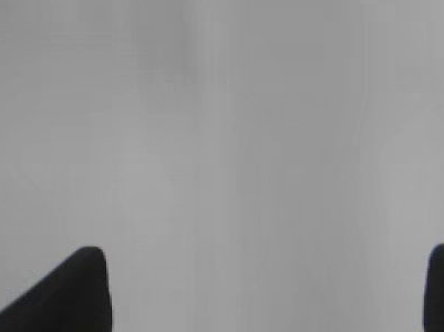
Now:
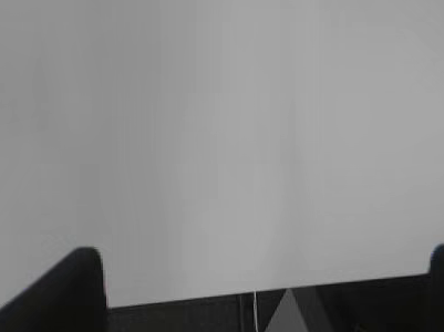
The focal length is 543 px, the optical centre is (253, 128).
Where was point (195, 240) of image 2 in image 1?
out of view
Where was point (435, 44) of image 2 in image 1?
out of view
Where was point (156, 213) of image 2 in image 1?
out of view
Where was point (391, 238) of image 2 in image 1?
out of view
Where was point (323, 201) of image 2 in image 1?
out of view
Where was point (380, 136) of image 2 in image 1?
out of view
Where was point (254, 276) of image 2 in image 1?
out of view
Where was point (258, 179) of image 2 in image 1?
out of view
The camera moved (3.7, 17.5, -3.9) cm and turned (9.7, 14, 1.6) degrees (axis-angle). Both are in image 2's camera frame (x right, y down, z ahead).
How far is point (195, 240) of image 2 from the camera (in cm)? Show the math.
In image 1: out of view, so can't triangulate
Estimated depth ≈ 26.6 cm
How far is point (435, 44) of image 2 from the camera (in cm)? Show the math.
In image 1: out of view, so can't triangulate
Estimated depth ≈ 27.1 cm
